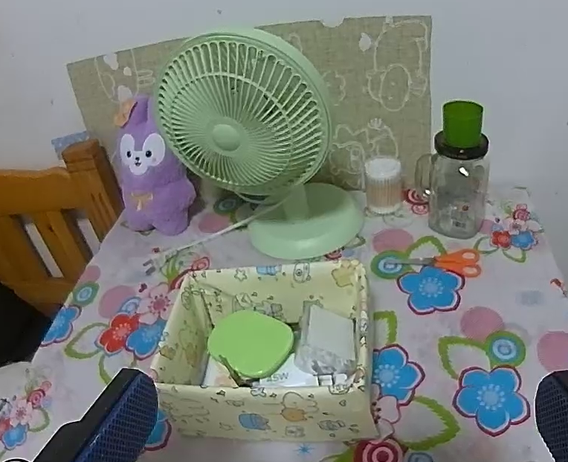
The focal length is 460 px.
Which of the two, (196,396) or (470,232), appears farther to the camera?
(470,232)

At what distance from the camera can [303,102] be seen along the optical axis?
0.47 metres

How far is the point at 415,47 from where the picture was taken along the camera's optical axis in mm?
617

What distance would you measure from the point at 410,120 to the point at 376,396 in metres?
0.43

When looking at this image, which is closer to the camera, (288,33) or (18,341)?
(288,33)

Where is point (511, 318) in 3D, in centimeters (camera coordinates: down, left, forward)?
(10.5, -26.9, 49.2)

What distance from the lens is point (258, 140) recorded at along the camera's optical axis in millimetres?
497

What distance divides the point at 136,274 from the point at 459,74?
581 millimetres

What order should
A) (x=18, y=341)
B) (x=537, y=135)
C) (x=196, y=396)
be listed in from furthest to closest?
(x=18, y=341) > (x=537, y=135) > (x=196, y=396)

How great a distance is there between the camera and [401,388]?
1.478 feet

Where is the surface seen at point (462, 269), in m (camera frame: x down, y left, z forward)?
(0.051, -0.235, 0.575)

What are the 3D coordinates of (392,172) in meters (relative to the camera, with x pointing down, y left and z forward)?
(-0.086, -0.159, 0.661)

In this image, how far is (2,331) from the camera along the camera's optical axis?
94.1 cm

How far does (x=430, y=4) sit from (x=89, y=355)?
67.7 centimetres

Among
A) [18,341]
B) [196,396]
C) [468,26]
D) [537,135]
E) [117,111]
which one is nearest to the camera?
[196,396]

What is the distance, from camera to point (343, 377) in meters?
0.42

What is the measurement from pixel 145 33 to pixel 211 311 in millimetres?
453

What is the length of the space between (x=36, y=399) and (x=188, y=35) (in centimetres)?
56.7

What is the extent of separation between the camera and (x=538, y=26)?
0.55 metres

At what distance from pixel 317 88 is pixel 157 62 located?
0.35m

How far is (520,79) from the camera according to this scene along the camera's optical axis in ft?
1.99

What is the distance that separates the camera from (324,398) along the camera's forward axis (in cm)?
35.9

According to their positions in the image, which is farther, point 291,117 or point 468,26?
point 468,26
